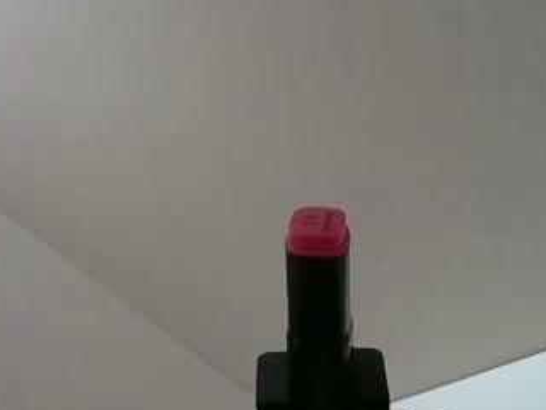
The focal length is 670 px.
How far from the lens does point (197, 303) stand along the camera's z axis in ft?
2.70

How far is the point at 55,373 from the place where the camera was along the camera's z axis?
781 mm

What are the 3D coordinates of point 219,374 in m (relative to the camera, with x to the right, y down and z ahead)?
(-0.067, 0.215, 0.867)

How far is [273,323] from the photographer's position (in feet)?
2.52

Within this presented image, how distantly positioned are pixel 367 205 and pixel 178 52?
19.0 cm

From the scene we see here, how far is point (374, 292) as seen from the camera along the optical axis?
2.033ft

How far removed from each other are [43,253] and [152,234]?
16.5 cm

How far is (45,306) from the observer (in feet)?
2.64

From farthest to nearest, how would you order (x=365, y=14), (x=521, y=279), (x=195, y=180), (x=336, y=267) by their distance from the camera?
(x=195, y=180), (x=521, y=279), (x=365, y=14), (x=336, y=267)

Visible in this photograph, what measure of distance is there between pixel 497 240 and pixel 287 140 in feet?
0.58

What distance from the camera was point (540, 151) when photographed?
0.42 m

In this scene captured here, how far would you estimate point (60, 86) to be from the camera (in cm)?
61.8

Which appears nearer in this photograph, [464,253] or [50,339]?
[464,253]

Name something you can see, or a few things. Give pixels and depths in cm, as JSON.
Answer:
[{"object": "pen", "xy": [316, 296], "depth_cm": 15.0}]

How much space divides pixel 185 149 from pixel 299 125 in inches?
5.22

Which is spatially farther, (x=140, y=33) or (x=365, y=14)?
(x=140, y=33)

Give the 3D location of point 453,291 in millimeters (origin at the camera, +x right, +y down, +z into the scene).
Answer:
(152, 73, 565)

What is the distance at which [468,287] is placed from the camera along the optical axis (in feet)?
1.81
